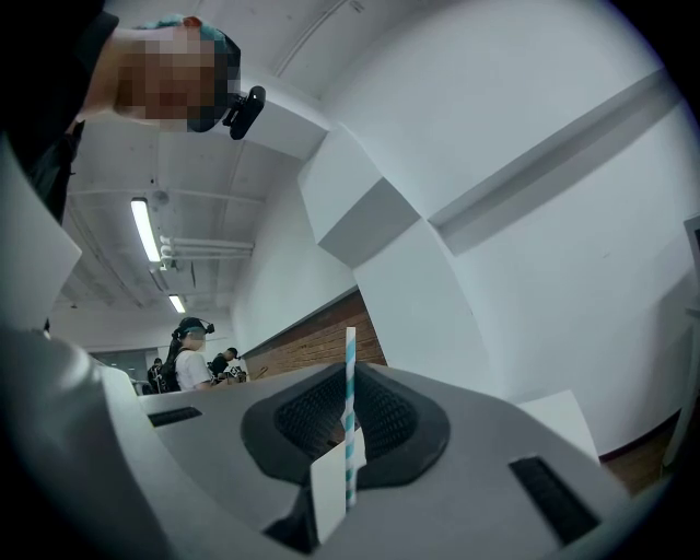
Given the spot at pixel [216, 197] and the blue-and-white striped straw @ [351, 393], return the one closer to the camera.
the blue-and-white striped straw @ [351, 393]
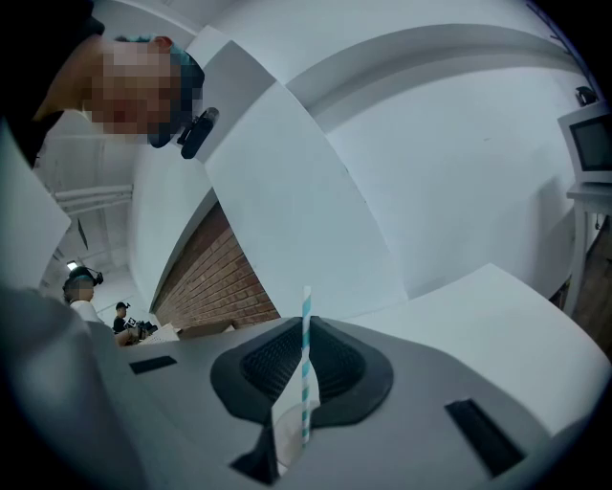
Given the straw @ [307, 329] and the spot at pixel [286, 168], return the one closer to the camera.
the straw @ [307, 329]
